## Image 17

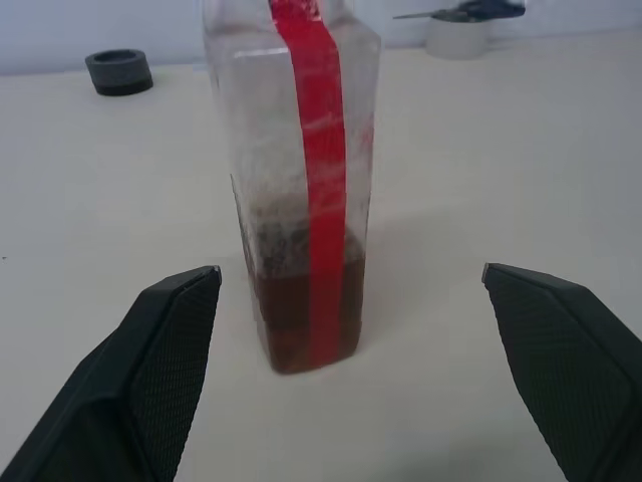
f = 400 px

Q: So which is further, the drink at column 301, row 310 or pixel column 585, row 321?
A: The drink at column 301, row 310.
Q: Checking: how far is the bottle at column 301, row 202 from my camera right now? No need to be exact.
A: About 0.12 m.
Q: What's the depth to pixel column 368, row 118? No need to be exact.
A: About 0.12 m.
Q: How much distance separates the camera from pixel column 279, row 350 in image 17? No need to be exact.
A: About 0.16 m.
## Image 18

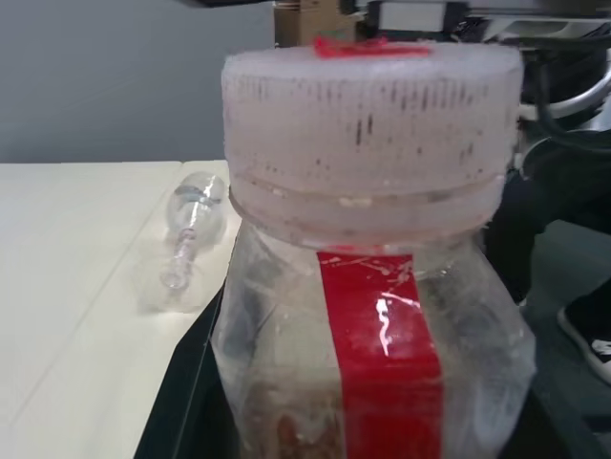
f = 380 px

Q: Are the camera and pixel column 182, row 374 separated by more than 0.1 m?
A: No.
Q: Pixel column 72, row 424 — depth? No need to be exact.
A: About 0.27 m.
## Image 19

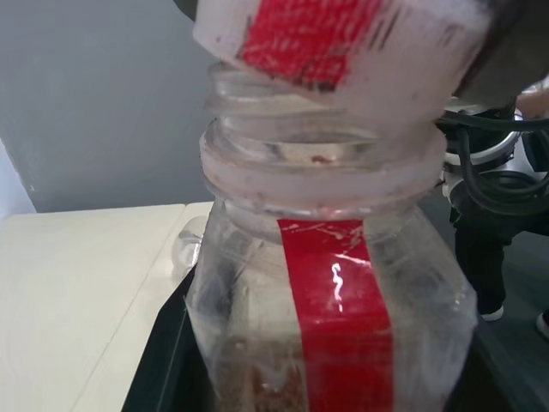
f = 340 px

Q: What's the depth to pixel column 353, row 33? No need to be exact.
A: About 0.09 m.
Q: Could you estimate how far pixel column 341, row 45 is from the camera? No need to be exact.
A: About 0.09 m.
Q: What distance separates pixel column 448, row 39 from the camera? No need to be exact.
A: About 0.09 m.
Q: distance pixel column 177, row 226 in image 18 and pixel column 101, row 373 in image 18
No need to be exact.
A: About 0.21 m.
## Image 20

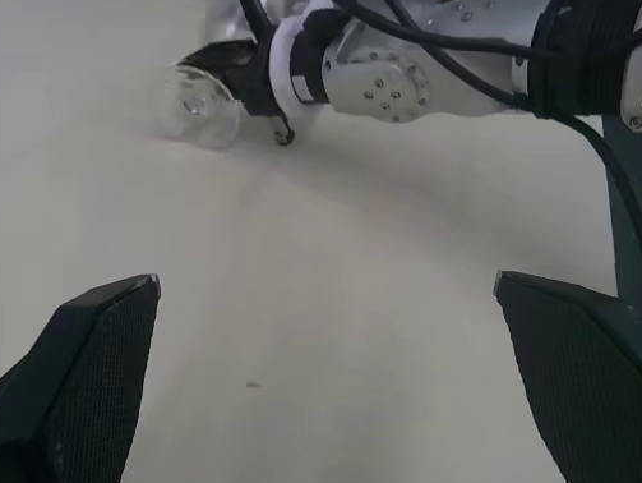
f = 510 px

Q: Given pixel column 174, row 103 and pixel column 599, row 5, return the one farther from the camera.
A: Pixel column 174, row 103.
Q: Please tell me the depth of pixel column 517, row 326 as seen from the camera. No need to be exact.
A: About 0.10 m.
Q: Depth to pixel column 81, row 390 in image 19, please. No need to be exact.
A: About 0.32 m.
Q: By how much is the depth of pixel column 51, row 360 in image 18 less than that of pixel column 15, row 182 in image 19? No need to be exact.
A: 0.43 m.
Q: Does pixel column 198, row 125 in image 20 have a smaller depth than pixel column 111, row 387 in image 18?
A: No.
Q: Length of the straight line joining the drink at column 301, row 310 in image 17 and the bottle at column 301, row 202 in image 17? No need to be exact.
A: About 0.05 m.
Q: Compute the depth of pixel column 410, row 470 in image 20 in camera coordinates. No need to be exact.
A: About 0.21 m.
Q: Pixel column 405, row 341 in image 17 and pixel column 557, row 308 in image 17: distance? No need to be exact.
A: About 0.11 m.
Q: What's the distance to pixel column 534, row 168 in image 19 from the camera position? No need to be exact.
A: About 0.25 m.
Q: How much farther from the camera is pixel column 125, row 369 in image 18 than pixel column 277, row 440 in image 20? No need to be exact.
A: 0.11 m.
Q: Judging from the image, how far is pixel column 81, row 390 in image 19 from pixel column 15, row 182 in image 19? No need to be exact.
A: About 0.64 m.
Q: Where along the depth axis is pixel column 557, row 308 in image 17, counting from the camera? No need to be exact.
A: About 0.07 m.
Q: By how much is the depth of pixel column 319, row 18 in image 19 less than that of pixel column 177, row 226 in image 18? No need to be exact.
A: 0.40 m.
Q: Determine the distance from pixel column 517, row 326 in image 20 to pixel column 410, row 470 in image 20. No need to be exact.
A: About 0.14 m.
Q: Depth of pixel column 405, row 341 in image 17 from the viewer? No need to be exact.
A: About 0.18 m.
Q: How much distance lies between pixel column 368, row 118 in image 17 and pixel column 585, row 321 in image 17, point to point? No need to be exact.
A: About 0.08 m.
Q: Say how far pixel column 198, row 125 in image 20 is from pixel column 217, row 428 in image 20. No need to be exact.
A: About 0.24 m.
